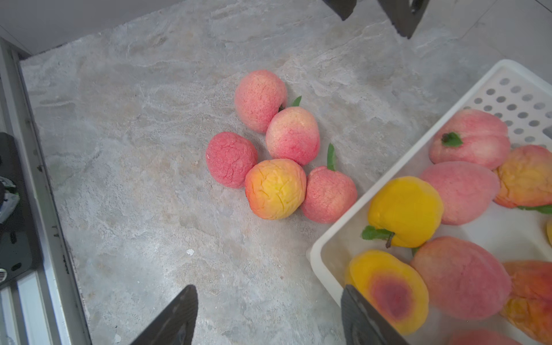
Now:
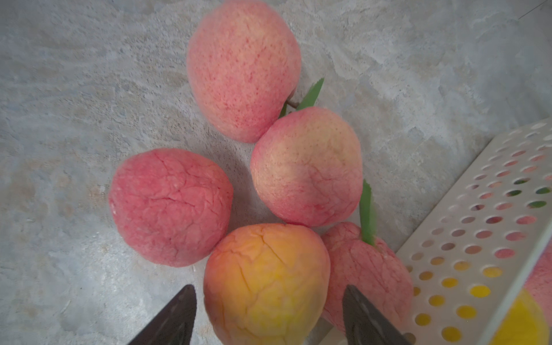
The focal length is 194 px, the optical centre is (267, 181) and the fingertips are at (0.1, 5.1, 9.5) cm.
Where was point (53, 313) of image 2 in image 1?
[176, 217]
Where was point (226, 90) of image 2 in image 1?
[251, 105]
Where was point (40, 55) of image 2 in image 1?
[172, 109]
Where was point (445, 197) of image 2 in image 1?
[403, 157]
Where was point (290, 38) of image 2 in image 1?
[278, 80]
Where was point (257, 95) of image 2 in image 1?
[264, 105]
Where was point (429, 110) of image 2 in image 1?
[386, 105]
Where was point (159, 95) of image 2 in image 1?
[221, 119]
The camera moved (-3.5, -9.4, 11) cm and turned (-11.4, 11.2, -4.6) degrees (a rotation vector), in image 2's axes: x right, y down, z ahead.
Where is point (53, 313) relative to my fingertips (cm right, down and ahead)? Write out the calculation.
Same point in image 1: (176, 217)
Lens distortion: small
Without the rotation = (176, 217) rotated by (11.4, -11.2, 4.6) degrees = (125, 170)
Shift in y = 170 − 313 = -143 px
Pixels from centre = 170 − 181 = -11 px
Depth = (focal length × move down − pixels from centre × move ahead) ÷ shift = (194 × (-9.4) − (-11) × 11) ÷ (-143) = (-1823.6 − (-121)) ÷ (-143) = -1702.6 ÷ (-143) = 11.9 cm
Right of the camera ≈ -13.3 cm
Down from the camera ≈ 7.6 cm
Offset = (right, down, depth) − fingertips = (-13.3, 7.6, 11.9) − (0.1, 5.1, 9.5) = (-13.4, 2.5, 2.4) cm
Between the fingers? no
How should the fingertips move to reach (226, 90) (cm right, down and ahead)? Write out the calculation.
Same point in image 1: (251, 105)
Lens distortion: small, but non-square pixels can throw off triangulation
Depth by eye ≈ 10.4 cm
Right of the camera ≈ -2.2 cm
Down from the camera ≈ -4.6 cm
Offset = (right, down, depth) − fingertips = (-2.2, -4.6, 10.4) − (0.1, 5.1, 9.5) = (-2.3, -9.7, 0.9) cm
Between the fingers? no
